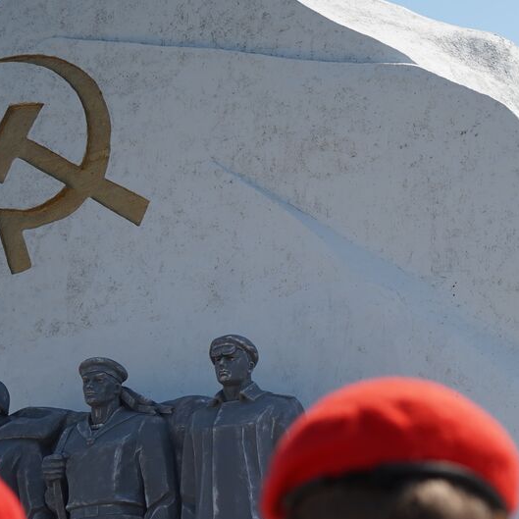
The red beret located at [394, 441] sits 177.4cm from the camera.
